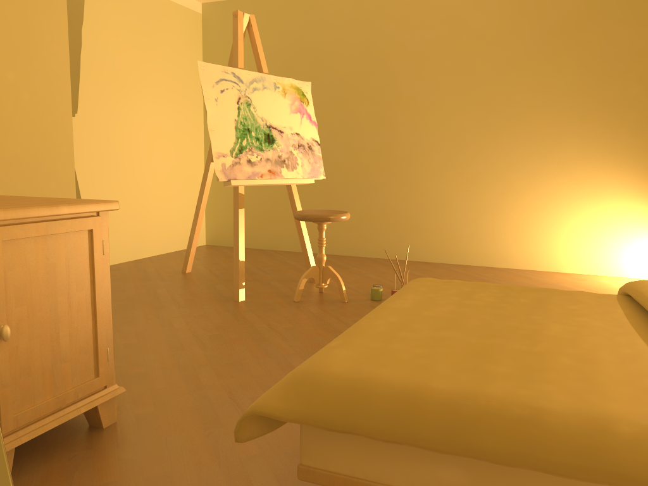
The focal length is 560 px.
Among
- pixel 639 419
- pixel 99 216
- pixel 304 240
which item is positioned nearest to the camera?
pixel 639 419

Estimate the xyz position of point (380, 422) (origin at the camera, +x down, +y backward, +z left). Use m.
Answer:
(0.33, -1.04, -0.10)

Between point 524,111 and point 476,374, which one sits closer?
point 476,374

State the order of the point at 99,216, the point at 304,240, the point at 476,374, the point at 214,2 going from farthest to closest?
the point at 214,2, the point at 304,240, the point at 99,216, the point at 476,374

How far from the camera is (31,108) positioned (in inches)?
88.3

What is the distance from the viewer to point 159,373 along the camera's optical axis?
2258 mm

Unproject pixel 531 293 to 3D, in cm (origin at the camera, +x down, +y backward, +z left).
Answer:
(17, -185, -69)

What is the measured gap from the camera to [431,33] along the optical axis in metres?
4.71

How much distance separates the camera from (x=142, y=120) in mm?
4846

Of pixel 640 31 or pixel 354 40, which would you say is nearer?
pixel 640 31

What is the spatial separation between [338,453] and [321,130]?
4.30 meters

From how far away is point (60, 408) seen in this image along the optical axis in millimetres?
1620

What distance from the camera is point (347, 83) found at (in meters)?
5.04

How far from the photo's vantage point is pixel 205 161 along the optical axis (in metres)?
5.72

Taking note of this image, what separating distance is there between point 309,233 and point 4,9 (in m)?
3.52

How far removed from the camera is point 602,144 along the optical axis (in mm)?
4313

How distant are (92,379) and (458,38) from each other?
4.03 m

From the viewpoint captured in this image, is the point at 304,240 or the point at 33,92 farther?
the point at 304,240

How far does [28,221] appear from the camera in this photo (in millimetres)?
1483

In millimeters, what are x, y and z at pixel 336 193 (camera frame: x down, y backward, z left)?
(-456, -5213, -115)

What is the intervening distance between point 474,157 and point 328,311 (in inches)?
86.5

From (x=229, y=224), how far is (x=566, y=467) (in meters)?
5.01

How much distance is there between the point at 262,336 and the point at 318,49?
10.6 ft
